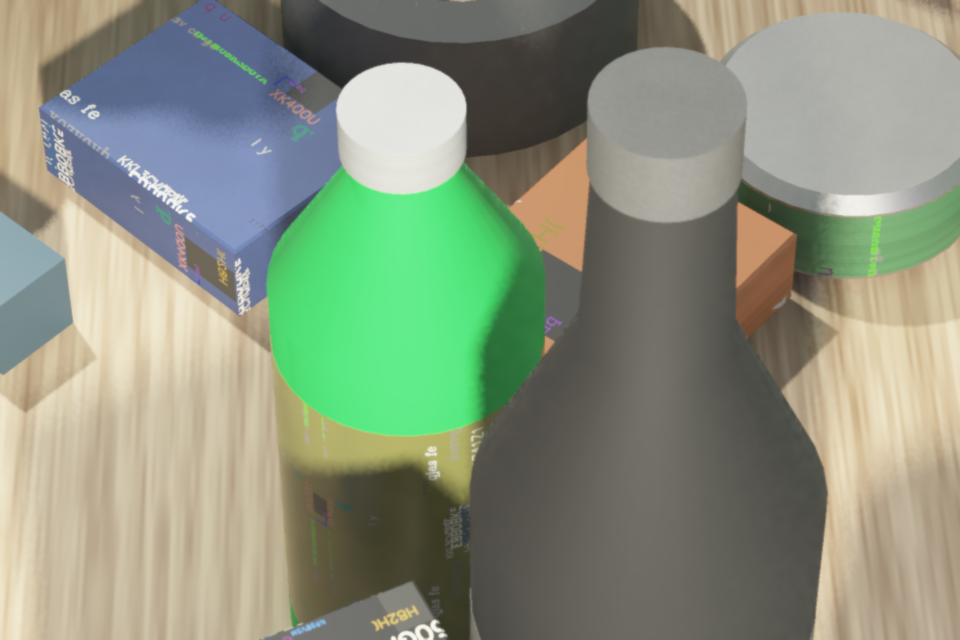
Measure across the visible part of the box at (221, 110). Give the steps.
Actual span ≈ 7.4 cm
Edges: (129, 232), (274, 41)
Apparent span = √((274 − 129)² + (232 − 41)²) = 240 px
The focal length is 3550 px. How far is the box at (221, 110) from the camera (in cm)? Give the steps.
Depth = focal length × actual span ÷ apparent span = 3550 × 7.4 ÷ 240 = 109.5 cm
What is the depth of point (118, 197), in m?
1.051
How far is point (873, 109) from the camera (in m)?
1.044
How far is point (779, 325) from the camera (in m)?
1.034
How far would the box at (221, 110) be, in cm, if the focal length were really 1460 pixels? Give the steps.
Depth = focal length × actual span ÷ apparent span = 1460 × 7.4 ÷ 240 = 45.0 cm
